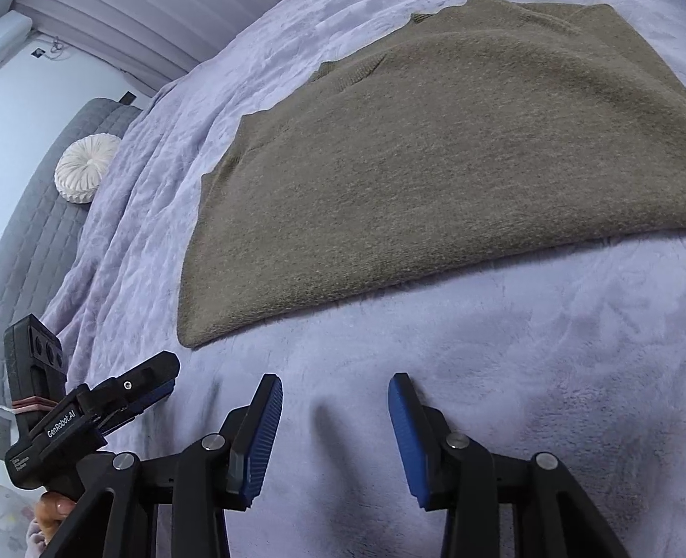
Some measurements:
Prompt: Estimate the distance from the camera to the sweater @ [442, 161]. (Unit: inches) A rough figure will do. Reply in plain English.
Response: Roughly 6 inches from the viewpoint.

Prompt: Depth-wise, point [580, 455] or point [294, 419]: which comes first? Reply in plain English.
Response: Point [580, 455] is nearer the lens.

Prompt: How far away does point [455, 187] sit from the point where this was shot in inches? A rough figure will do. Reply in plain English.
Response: Approximately 5 inches.

